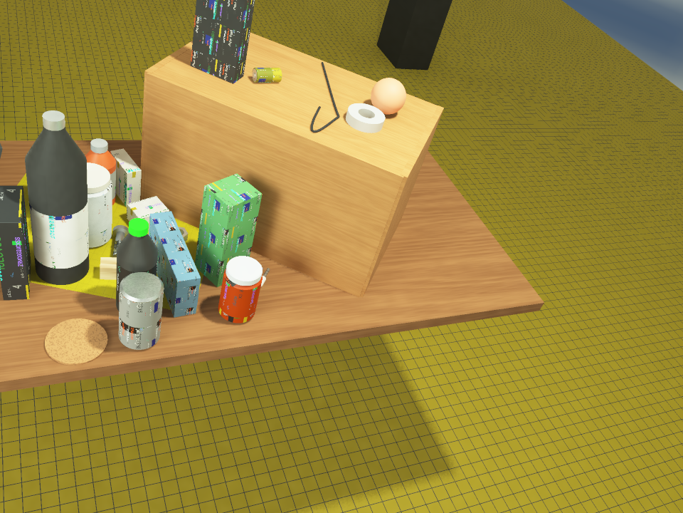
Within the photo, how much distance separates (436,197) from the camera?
5.270ft

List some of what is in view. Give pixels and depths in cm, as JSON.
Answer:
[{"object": "block", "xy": [108, 268], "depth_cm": 114.1}, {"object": "can", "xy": [140, 310], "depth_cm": 99.6}]

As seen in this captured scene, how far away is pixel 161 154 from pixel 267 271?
0.30 metres

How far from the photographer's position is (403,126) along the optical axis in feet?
4.00

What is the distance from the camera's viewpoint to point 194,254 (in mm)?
1258

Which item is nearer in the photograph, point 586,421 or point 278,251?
point 278,251

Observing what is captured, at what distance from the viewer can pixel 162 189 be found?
1.29 metres

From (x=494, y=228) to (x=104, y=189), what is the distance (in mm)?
2244

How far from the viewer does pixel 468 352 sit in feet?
7.97

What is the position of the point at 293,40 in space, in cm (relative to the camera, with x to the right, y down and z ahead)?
(-30.2, -135.2, 407.1)

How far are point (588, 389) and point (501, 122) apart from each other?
6.485 feet

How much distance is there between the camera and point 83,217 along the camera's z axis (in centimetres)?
106.5

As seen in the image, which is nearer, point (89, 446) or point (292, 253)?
point (292, 253)

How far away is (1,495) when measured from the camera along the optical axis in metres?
1.66

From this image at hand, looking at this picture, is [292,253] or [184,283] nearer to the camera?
[184,283]

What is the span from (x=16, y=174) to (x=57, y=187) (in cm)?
39.3

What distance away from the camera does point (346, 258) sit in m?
1.23

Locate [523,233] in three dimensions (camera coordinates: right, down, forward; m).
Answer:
(0.873, -0.111, 3.102)
